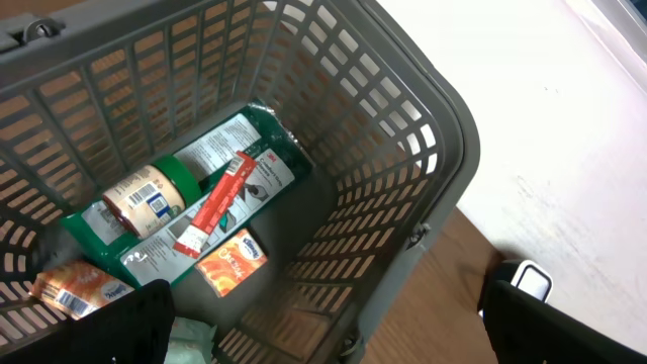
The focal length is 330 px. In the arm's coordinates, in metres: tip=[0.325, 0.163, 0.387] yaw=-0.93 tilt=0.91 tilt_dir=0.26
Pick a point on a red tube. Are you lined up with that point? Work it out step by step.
Red tube: pixel (215, 202)
Going straight down, the gripper lands at: (195, 305)
Error right in the image ≈ 0.005 m
Error up in the image ≈ 0.127 m
Image right, in the arm's axes = (cos(yaw), sin(yaw)) = (cos(-0.93), sin(-0.93)) = (0.598, -0.802)
Image up, in the arm's axes = (-sin(yaw), cos(yaw)) = (0.802, 0.598)
Move = error right * image right + error up * image up = 0.005 * (0.598, -0.802) + 0.127 * (0.802, 0.598) = (0.105, 0.072) m
Target = tip + move = (0.325, 0.163) + (0.105, 0.072) = (0.430, 0.235) m
Length of the move = sqrt(0.105^2 + 0.072^2) = 0.127 m
Lined up (within 0.02 m)? 0.127 >= 0.02, so no
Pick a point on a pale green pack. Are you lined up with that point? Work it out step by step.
Pale green pack: pixel (187, 334)
Going straight down, the gripper lands at: (195, 305)
Error right in the image ≈ -0.008 m
Error up in the image ≈ -0.030 m
Image right, in the arm's axes = (cos(yaw), sin(yaw)) = (cos(-0.93), sin(-0.93)) = (0.598, -0.802)
Image up, in the arm's axes = (-sin(yaw), cos(yaw)) = (0.802, 0.598)
Move = error right * image right + error up * image up = -0.008 * (0.598, -0.802) + (-0.030) * (0.802, 0.598) = (-0.029, -0.012) m
Target = tip + move = (0.325, 0.163) + (-0.029, -0.012) = (0.296, 0.151) m
Length of the move = sqrt((-0.029)^2 + (-0.012)^2) = 0.031 m
Lined up (within 0.02 m)? 0.031 >= 0.02, so no
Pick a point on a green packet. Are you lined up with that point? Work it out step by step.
Green packet: pixel (265, 152)
Going straight down, the gripper lands at: (195, 305)
Error right in the image ≈ 0.066 m
Error up in the image ≈ 0.216 m
Image right, in the arm's axes = (cos(yaw), sin(yaw)) = (cos(-0.93), sin(-0.93)) = (0.598, -0.802)
Image up, in the arm's axes = (-sin(yaw), cos(yaw)) = (0.802, 0.598)
Move = error right * image right + error up * image up = 0.066 * (0.598, -0.802) + 0.216 * (0.802, 0.598) = (0.213, 0.076) m
Target = tip + move = (0.325, 0.163) + (0.213, 0.076) = (0.538, 0.239) m
Length of the move = sqrt(0.213^2 + 0.076^2) = 0.226 m
Lined up (within 0.02 m)? 0.226 >= 0.02, so no
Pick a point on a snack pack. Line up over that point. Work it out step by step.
Snack pack: pixel (75, 286)
Going straight down, the gripper lands at: (195, 305)
Error right in the image ≈ -0.120 m
Error up in the image ≈ 0.015 m
Image right, in the arm's axes = (cos(yaw), sin(yaw)) = (cos(-0.93), sin(-0.93)) = (0.598, -0.802)
Image up, in the arm's axes = (-sin(yaw), cos(yaw)) = (0.802, 0.598)
Move = error right * image right + error up * image up = -0.120 * (0.598, -0.802) + 0.015 * (0.802, 0.598) = (-0.060, 0.105) m
Target = tip + move = (0.325, 0.163) + (-0.060, 0.105) = (0.265, 0.268) m
Length of the move = sqrt((-0.060)^2 + 0.105^2) = 0.121 m
Already lined up (within 0.02 m)? 0.121 >= 0.02, so no
